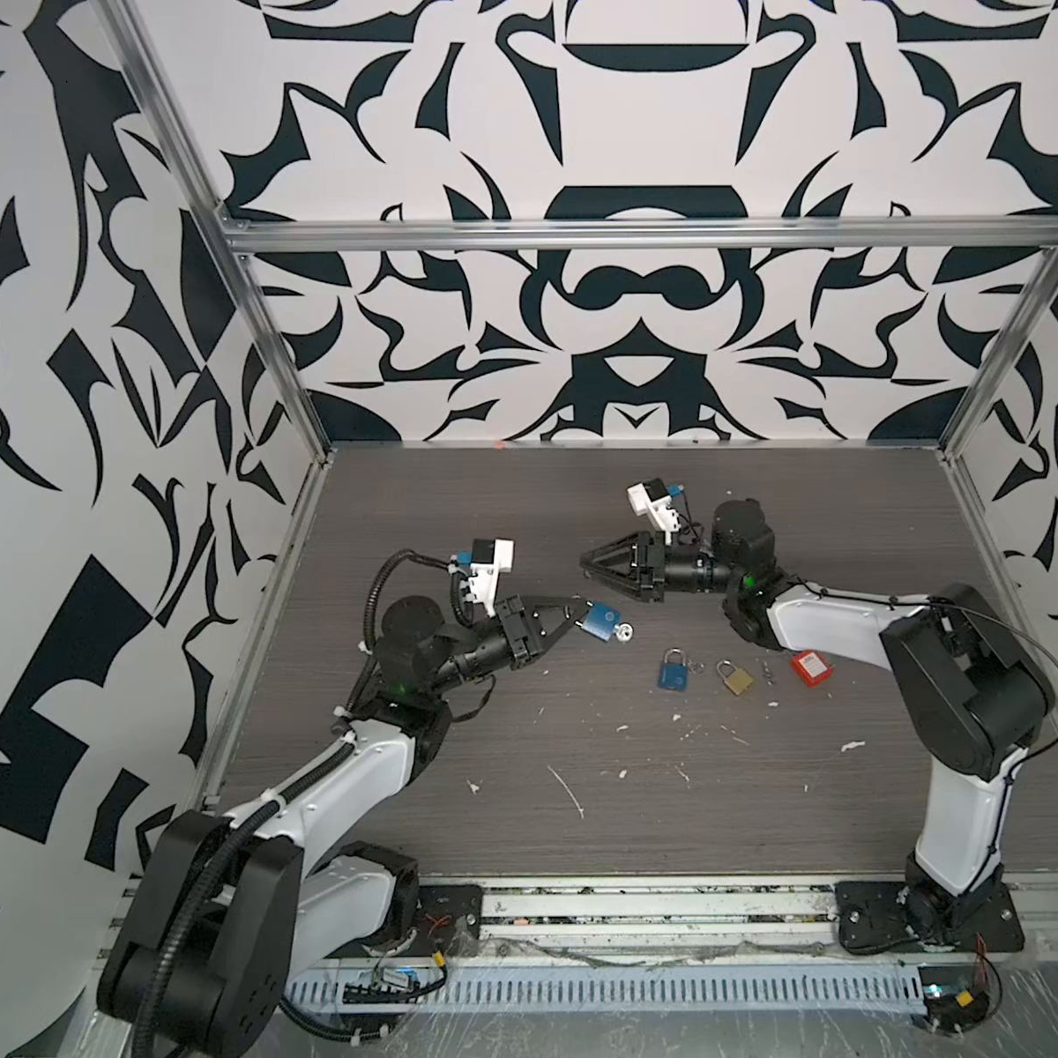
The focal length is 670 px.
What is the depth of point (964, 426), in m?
1.229
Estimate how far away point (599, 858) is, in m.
0.803
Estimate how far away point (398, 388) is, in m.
1.188
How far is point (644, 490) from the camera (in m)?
0.838
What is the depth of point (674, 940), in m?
0.746
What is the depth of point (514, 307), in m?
1.073
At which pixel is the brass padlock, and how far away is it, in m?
(739, 680), 0.947 m
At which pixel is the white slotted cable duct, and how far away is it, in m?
(655, 989), 0.719 m
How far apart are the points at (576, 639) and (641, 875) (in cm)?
30.0
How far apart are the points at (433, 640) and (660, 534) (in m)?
0.288
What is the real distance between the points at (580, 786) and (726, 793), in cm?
18.8
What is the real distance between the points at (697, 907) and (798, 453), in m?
0.793
